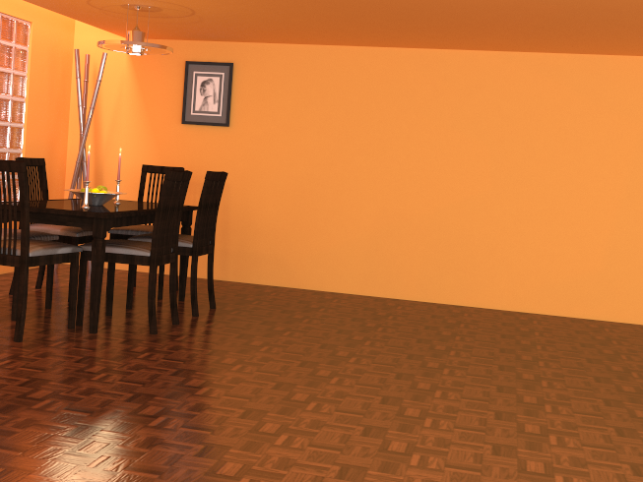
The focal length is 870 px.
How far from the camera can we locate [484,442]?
2934mm

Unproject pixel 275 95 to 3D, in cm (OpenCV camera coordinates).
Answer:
(-33, -103, 612)

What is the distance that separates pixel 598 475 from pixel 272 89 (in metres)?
4.03

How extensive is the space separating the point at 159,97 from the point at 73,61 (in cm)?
75

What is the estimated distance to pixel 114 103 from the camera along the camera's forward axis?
6377mm

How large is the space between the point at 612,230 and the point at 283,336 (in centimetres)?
250

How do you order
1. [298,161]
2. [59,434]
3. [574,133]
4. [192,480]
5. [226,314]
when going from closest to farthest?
1. [192,480]
2. [59,434]
3. [226,314]
4. [574,133]
5. [298,161]

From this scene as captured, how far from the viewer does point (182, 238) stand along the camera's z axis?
483 centimetres

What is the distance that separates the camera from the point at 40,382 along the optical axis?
323cm

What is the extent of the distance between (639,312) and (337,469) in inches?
147

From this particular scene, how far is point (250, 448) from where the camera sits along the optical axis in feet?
8.80

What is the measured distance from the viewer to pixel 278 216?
20.2ft

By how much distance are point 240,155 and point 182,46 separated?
91 cm

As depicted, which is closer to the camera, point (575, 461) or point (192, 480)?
point (192, 480)

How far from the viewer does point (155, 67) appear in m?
6.29

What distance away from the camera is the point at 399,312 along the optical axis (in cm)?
547

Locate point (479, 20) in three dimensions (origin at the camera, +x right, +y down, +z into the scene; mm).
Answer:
(848, -1191, 4675)

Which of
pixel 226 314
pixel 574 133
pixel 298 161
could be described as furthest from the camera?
pixel 298 161

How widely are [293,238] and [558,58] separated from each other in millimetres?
2151

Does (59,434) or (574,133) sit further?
(574,133)

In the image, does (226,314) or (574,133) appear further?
(574,133)

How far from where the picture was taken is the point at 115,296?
5.25 meters

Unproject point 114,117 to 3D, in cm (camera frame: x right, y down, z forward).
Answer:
(-153, -92, 638)
